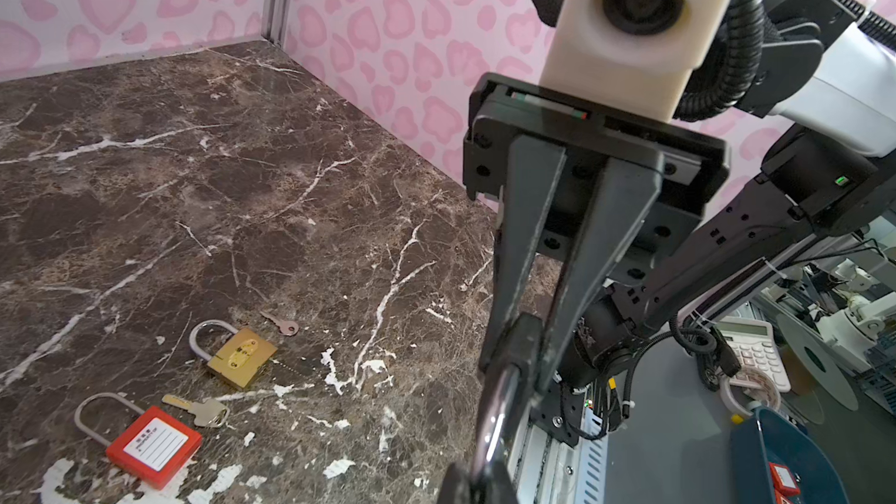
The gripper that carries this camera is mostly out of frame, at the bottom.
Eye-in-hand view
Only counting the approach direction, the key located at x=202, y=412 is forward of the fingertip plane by 7.6 inches.
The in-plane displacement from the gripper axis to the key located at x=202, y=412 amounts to 9.1 inches left and 7.0 inches down.
